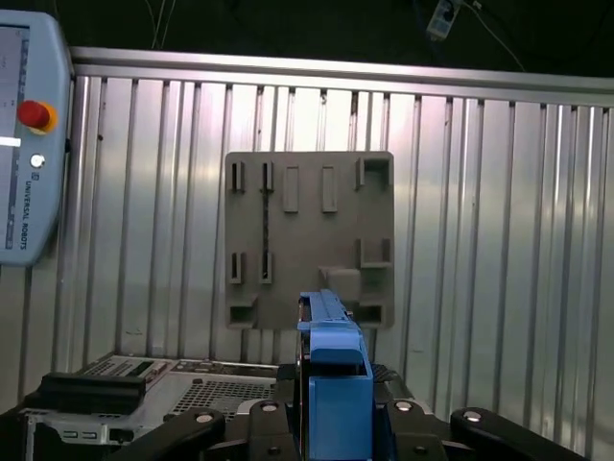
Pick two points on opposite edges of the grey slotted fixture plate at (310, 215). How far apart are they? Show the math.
Physical size ≈ 20.3 cm
Edge pixels: (226, 241), (393, 239)
Size in the image = √((393 - 226)² + (241 - 239)²) = 167 px
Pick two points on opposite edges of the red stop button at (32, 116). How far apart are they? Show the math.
Physical size ≈ 2.8 cm
Edge pixels: (28, 125), (39, 103)
Size in the image = √((39 - 28)² + (125 - 103)²) = 25 px
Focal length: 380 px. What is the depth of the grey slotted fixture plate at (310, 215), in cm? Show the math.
Distance = focal length × physical size / size in the image = 380 × 20.3 / 167 = 46.2 cm
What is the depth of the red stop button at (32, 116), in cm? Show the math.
Distance = focal length × physical size / size in the image = 380 × 2.8 / 25 = 42.6 cm
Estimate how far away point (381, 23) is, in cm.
131.2
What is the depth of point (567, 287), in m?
0.473
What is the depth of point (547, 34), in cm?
132.1
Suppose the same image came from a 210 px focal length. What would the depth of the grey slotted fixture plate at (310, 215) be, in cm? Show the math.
Distance = focal length × physical size / size in the image = 210 × 20.3 / 167 = 25.5 cm
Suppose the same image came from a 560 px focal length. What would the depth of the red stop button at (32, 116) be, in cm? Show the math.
Distance = focal length × physical size / size in the image = 560 × 2.8 / 25 = 62.7 cm
